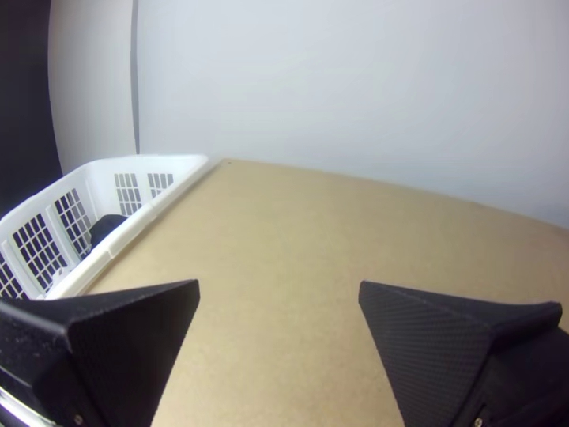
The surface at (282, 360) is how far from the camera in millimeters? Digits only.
205
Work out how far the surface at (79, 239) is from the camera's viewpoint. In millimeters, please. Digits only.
567
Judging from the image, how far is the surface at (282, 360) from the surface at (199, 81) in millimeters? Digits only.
698
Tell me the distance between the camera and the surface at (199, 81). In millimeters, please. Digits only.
655
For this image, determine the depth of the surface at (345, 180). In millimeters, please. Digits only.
545
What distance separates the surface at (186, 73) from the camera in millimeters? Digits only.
649
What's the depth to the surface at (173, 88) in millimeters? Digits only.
680
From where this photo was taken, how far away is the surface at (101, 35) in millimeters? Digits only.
627
